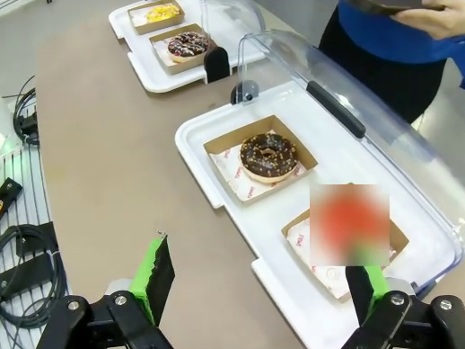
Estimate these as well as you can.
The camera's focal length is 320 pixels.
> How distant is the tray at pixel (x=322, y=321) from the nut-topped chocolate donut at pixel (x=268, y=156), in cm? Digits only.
26.0
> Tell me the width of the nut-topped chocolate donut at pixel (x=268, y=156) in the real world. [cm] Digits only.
9.0
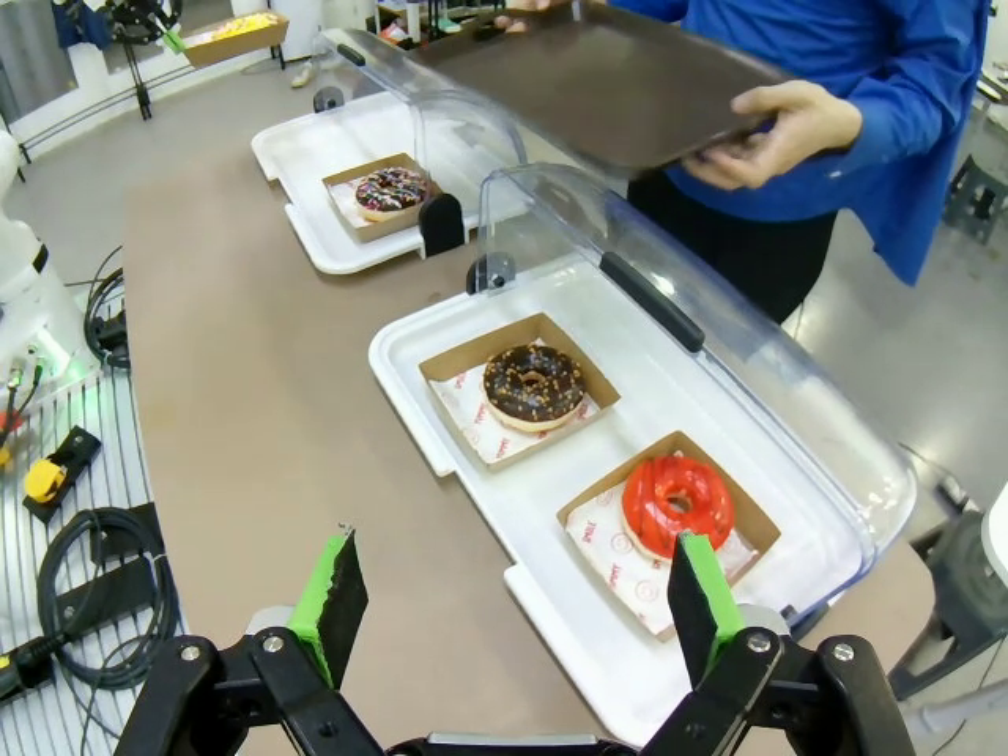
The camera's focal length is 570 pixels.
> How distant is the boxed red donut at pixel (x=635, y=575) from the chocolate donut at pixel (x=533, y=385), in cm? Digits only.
19.0
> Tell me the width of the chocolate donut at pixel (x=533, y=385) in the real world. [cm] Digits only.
8.8
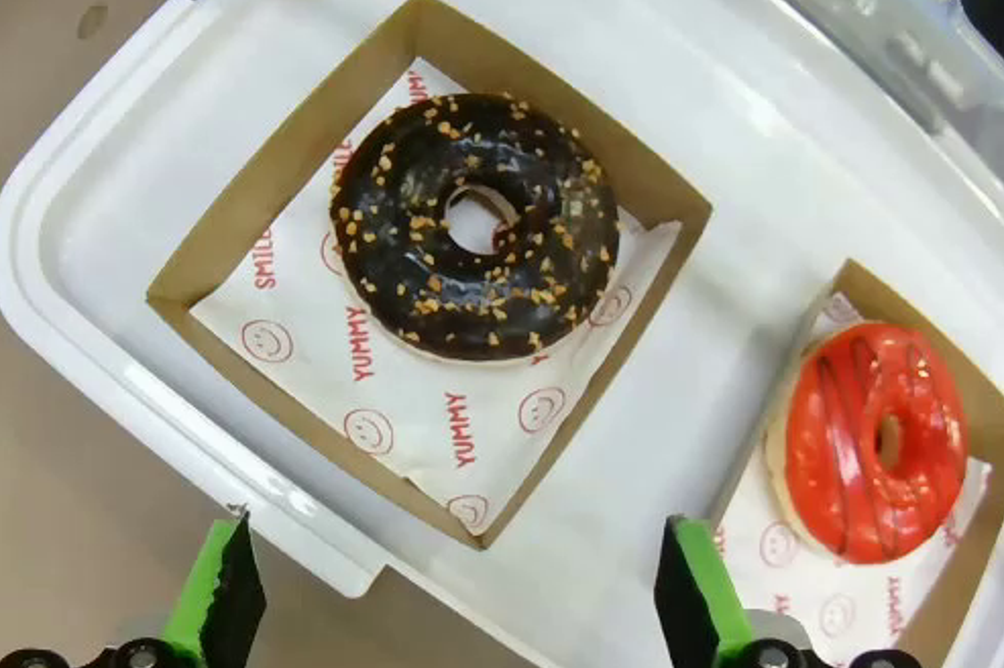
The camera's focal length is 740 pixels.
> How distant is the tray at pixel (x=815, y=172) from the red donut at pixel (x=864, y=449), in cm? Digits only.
12.5
